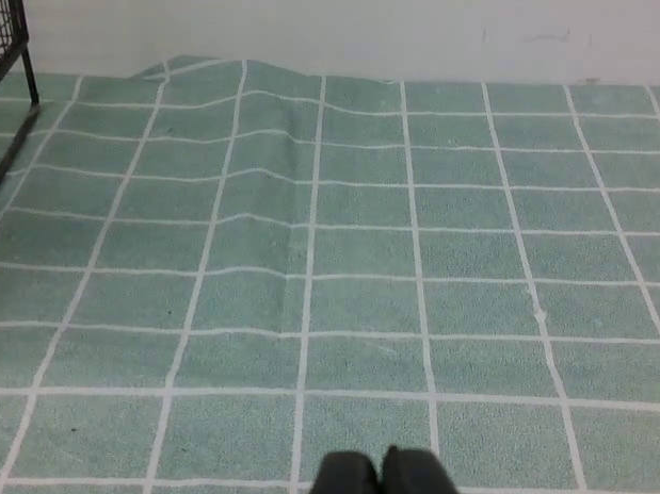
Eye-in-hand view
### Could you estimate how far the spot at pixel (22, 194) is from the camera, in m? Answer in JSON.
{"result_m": 0.459}

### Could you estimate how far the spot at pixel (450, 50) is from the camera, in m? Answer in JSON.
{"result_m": 0.578}

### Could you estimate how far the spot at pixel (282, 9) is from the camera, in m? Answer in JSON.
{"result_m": 0.562}

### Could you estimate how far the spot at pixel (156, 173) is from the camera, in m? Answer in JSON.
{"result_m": 0.477}

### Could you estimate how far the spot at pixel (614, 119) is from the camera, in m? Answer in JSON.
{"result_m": 0.543}

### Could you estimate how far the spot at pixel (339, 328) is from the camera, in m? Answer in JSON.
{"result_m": 0.383}

